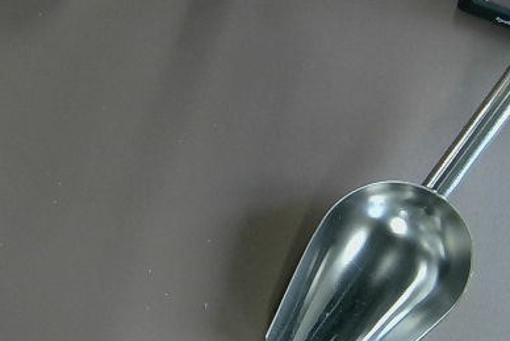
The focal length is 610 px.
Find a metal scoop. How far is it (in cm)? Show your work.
Pixel: (383, 271)
Opposite edges: (372, 185), (466, 280)
Span in pixels = sqrt((466 - 372)^2 + (280 - 185)^2) = 134 px
Actual span: about 8.1 cm
Distance = focal length * actual span / span in pixels = 610 * 8.1 / 134 = 36.9 cm
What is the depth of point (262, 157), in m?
0.409
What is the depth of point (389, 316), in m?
0.381
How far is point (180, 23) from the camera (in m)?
0.413
